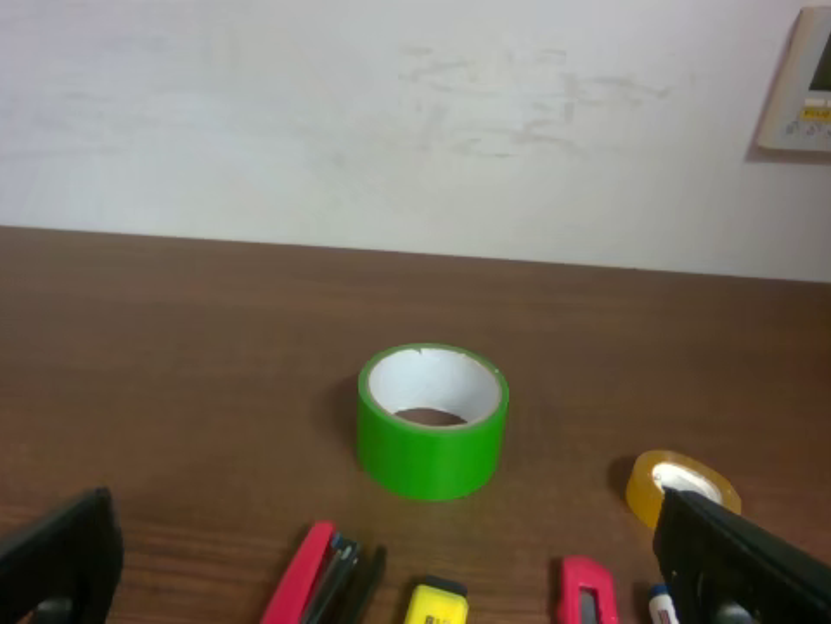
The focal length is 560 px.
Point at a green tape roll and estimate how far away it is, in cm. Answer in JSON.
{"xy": [430, 461], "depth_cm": 30.3}
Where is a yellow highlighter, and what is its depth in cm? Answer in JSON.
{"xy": [442, 597], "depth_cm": 25.2}
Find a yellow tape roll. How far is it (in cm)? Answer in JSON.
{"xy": [665, 468], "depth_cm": 32.5}
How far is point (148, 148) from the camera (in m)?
0.594
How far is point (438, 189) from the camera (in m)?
0.601
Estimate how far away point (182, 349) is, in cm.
44.1
